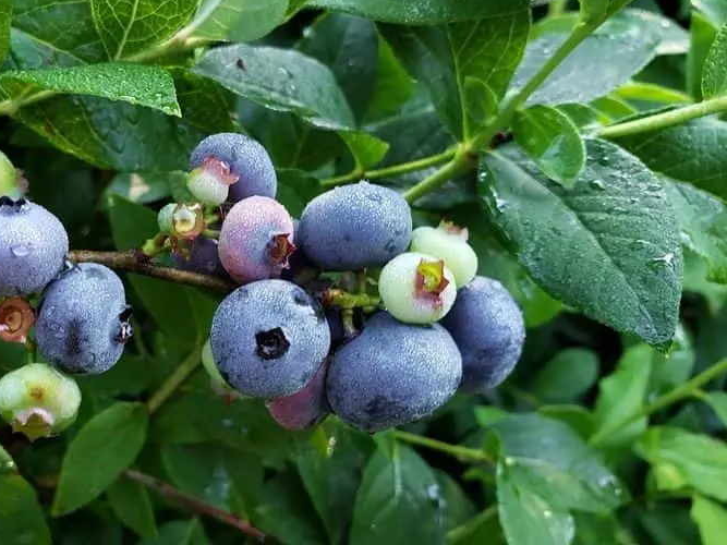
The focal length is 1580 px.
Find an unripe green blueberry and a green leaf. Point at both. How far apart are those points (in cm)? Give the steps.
Unripe green blueberry: pixel (37, 400), depth: about 18.3 cm
Green leaf: pixel (592, 235), depth: about 20.8 cm
Difference across the image: about 7.2 cm
Depth difference = 20.8 - 18.3 = 2.5 cm
Straight-line distance = sqrt(difference across the image^2 + depth difference^2) = sqrt(7.2^2 + 2.5^2) = 7.6 cm
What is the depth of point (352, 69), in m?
0.260
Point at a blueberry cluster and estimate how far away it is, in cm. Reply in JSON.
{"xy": [336, 300], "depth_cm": 18.6}
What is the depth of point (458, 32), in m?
0.228
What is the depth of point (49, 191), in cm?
25.4
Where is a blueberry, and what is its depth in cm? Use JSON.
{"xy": [392, 374], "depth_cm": 18.2}
